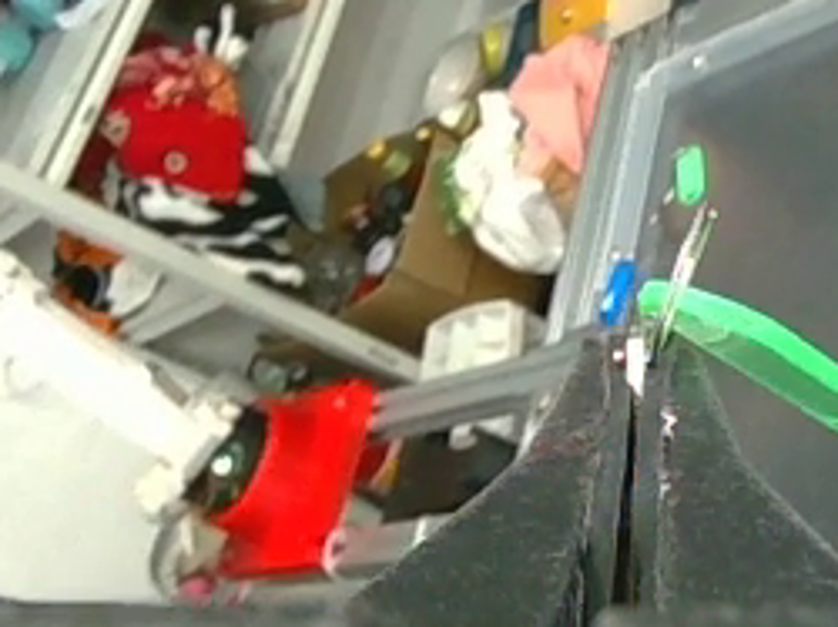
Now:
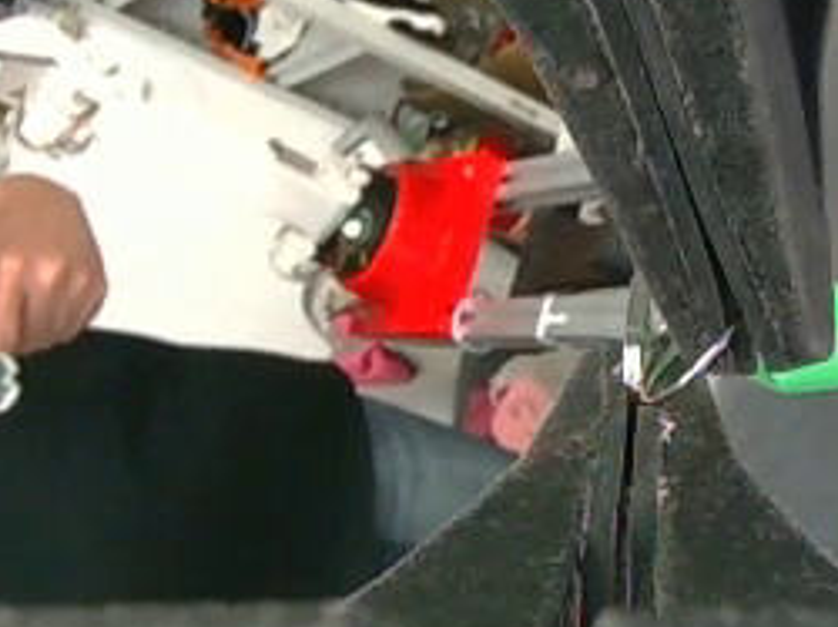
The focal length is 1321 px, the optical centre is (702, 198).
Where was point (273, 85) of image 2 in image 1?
[124, 342]
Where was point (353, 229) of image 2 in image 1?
[223, 465]
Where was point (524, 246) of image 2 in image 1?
[390, 485]
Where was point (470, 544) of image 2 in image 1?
on the gripper
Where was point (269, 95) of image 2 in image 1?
[120, 353]
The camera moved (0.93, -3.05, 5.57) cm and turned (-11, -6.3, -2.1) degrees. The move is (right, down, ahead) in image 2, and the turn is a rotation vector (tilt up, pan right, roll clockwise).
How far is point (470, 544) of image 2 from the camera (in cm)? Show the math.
Same point in image 1: it moves with the camera, so can't triangulate
Estimated depth ≈ 8.8 cm
